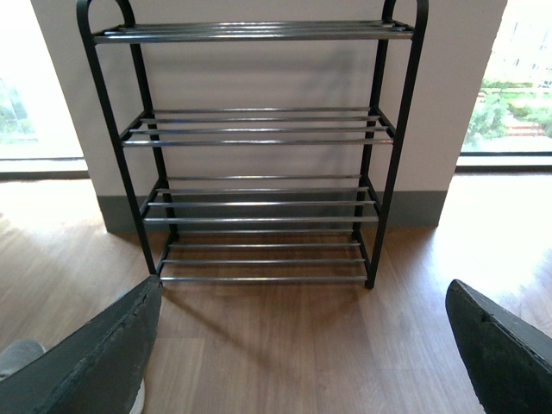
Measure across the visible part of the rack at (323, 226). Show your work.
Actual size ≈ 47.0 cm
Edge pixels: (112, 144), (402, 144)
Size in the image = 402 - 112 = 290 px
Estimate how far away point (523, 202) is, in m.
1.095
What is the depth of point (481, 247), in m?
0.898
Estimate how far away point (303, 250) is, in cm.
88.1
